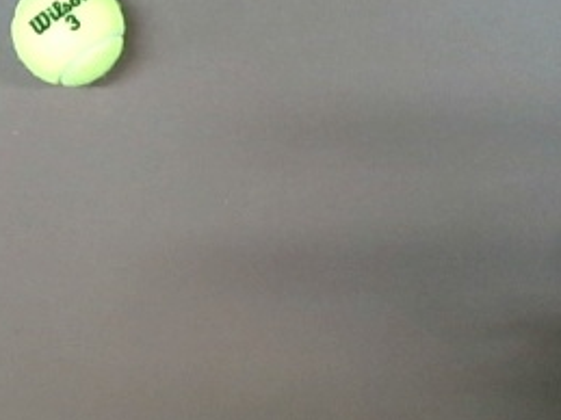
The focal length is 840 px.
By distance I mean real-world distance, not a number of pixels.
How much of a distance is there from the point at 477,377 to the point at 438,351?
35 millimetres

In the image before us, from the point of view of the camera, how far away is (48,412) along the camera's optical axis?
0.586 meters

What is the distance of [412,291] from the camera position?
604mm

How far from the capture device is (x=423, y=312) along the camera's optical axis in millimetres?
608

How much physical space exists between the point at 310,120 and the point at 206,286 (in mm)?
134

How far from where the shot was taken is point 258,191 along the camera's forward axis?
0.574 m

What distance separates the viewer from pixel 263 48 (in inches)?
21.87

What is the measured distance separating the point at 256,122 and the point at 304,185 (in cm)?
5.4

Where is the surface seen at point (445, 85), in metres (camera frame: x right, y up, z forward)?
(0.106, 0.082, 0.578)

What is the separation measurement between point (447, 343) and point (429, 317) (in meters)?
0.023

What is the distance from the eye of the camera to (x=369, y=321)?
60.4cm

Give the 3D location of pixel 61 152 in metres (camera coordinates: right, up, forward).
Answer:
(-0.147, 0.039, 0.550)

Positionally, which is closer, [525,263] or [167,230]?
[167,230]

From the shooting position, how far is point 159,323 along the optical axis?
58.4 cm

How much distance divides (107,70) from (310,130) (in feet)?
0.472

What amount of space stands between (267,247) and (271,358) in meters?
0.080

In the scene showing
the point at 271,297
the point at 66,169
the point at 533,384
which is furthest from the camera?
the point at 533,384

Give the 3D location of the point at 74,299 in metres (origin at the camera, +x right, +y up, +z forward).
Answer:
(-0.143, -0.063, 0.572)

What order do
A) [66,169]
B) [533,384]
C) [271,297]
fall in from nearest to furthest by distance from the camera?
[66,169] < [271,297] < [533,384]

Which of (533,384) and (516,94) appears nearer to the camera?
(516,94)

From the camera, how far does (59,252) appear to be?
0.564 m

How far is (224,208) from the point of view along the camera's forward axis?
0.574 metres

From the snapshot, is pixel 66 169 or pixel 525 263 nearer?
pixel 66 169
